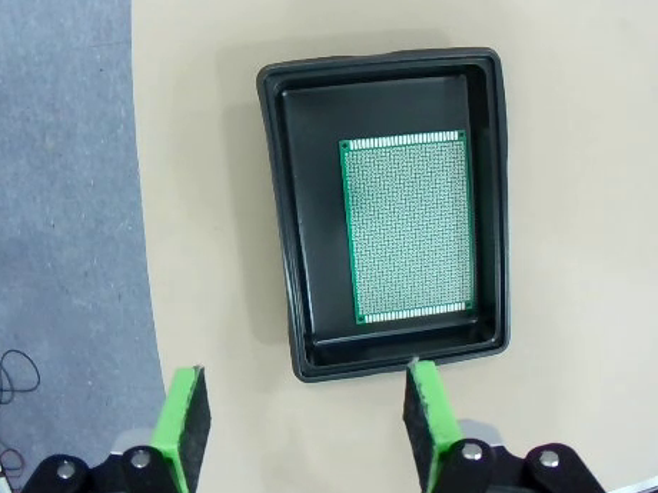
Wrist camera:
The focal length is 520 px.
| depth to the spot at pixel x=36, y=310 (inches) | 48.2 |
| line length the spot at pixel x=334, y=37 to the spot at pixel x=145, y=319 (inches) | 43.8 |
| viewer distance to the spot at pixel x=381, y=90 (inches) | 11.6 |
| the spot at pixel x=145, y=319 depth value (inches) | 49.2 |
